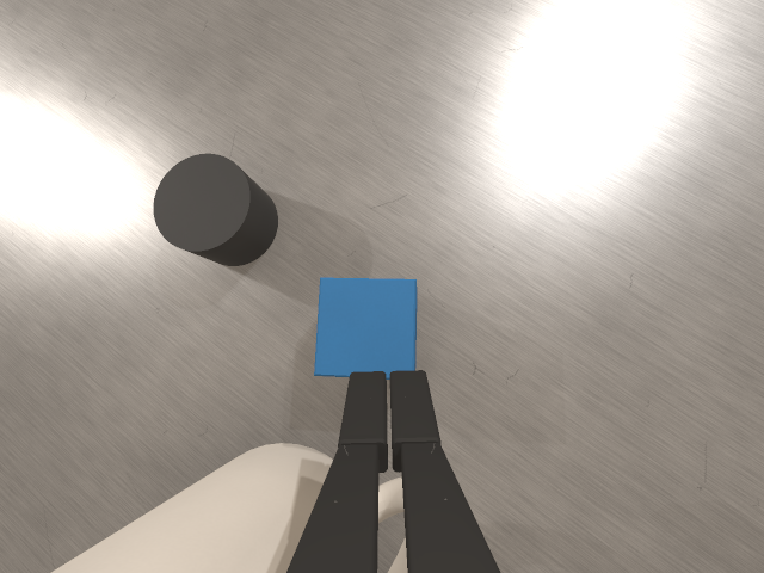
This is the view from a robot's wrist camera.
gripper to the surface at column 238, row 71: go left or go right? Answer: left
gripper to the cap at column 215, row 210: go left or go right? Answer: left
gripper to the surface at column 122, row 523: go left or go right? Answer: left
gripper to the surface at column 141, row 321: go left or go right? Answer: left
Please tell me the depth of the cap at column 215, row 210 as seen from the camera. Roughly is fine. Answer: about 15 cm
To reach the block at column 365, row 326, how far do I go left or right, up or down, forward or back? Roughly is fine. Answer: 1 cm left, 0 cm up and 3 cm forward
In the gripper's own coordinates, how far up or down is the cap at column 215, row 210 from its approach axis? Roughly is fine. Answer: 4 cm up
